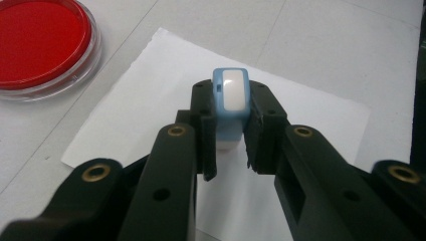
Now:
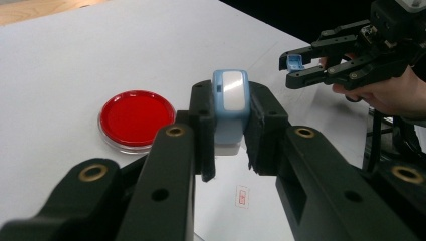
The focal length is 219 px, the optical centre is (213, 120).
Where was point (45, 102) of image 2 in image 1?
out of view
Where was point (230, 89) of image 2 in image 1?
moved
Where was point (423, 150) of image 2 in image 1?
out of view
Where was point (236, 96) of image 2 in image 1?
moved
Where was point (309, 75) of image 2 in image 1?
out of view
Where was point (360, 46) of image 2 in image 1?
out of view
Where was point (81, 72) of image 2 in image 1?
out of view
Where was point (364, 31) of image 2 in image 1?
out of view
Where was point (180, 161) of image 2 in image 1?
on the gripper
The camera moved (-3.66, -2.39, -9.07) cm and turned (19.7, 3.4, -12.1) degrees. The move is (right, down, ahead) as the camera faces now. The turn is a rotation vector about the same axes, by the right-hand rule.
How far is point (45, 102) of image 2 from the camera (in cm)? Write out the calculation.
In image 1: out of view, so can't triangulate
Depth by eye ≈ 23.0 cm
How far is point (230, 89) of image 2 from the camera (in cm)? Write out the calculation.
In image 1: it moved, so can't triangulate
Depth by eye ≈ 10.1 cm
